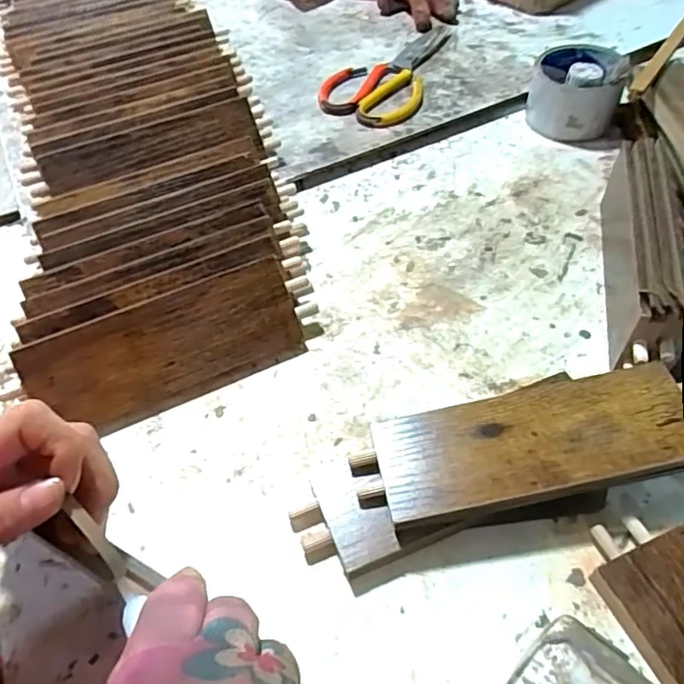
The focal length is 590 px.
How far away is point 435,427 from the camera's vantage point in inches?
14.05

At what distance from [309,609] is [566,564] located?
0.146m

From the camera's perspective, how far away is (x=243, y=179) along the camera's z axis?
19.04 inches

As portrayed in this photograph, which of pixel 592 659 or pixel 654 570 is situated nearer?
pixel 592 659

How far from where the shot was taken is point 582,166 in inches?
21.97

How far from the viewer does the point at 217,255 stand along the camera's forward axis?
42.8cm

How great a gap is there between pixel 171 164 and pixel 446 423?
12.63 inches

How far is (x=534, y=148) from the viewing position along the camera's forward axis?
0.581 m

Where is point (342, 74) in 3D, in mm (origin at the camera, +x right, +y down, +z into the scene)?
(0, -298, 659)

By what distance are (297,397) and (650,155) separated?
32.5cm

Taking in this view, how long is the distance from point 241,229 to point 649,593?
347mm

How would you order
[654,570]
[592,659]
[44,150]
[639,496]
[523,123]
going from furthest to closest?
[523,123], [44,150], [639,496], [654,570], [592,659]

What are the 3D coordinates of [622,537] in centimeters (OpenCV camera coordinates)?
(16.3, 11.4, 34.4)

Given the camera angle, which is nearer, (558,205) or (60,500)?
(60,500)

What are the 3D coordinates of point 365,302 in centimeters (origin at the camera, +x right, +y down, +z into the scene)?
(1.9, -3.1, 46.6)

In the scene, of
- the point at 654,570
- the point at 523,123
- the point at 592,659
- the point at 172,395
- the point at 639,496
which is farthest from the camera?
the point at 523,123

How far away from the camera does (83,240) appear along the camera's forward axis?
446 mm

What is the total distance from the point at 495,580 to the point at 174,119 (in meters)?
0.439

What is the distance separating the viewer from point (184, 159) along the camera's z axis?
0.506 m

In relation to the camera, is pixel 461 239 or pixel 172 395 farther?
pixel 461 239

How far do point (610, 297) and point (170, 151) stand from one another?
1.251ft

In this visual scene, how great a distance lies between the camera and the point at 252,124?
0.537m

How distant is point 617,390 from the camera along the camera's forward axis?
0.357 meters
